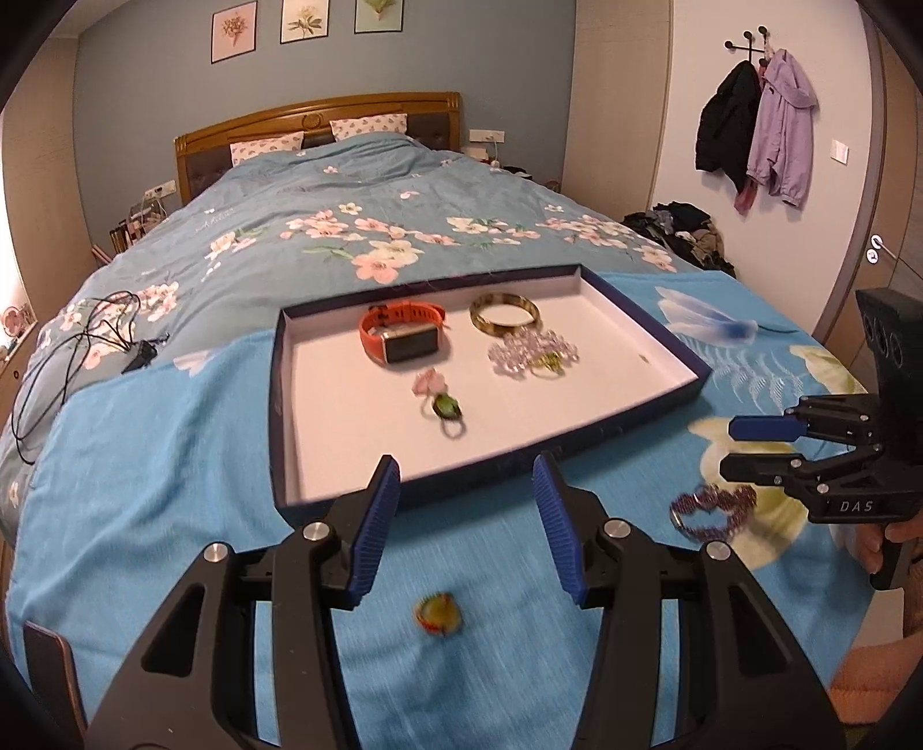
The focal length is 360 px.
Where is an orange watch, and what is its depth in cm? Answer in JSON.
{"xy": [418, 337], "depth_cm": 25.2}
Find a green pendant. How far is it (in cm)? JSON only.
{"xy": [447, 407], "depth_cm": 21.7}
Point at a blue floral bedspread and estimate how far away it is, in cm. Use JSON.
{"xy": [370, 209], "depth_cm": 81.3}
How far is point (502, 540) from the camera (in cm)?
16.2
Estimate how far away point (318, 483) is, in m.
0.179
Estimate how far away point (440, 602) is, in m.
0.129
